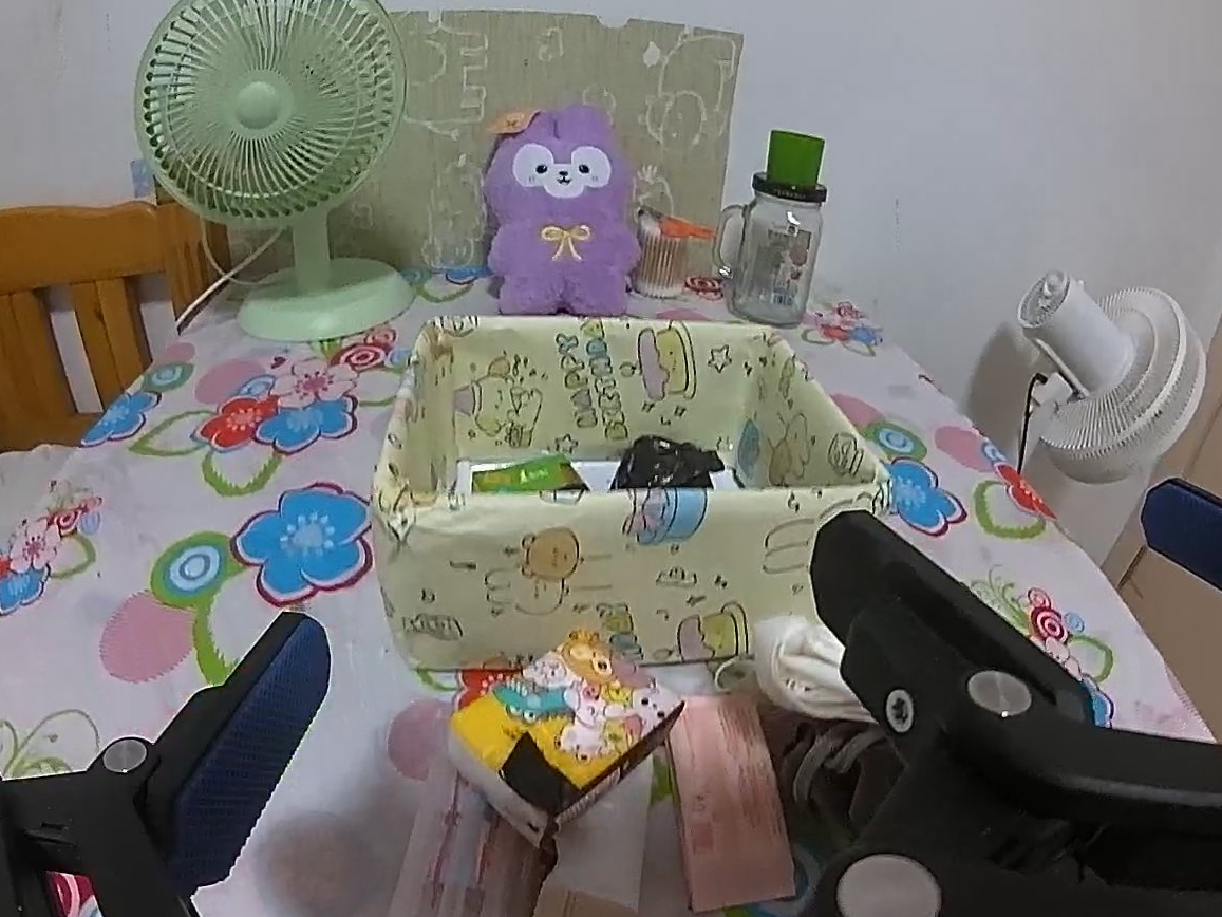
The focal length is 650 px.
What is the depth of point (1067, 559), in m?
0.34
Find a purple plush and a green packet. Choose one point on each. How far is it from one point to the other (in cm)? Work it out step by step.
Purple plush: at (556, 188), depth: about 55.8 cm
Green packet: at (538, 474), depth: about 32.9 cm
Offset in the image plane: about 24.2 cm
Depth offset = 55.8 - 32.9 = 22.9 cm
Distance = sqrt(offset in the image plane^2 + depth offset^2) = sqrt(24.2^2 + 22.9^2) = 33.3 cm
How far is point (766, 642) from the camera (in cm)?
20.7
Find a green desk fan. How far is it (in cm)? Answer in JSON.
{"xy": [274, 78], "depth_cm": 36.5}
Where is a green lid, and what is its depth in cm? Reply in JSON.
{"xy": [796, 154], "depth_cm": 53.2}
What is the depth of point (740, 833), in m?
0.20
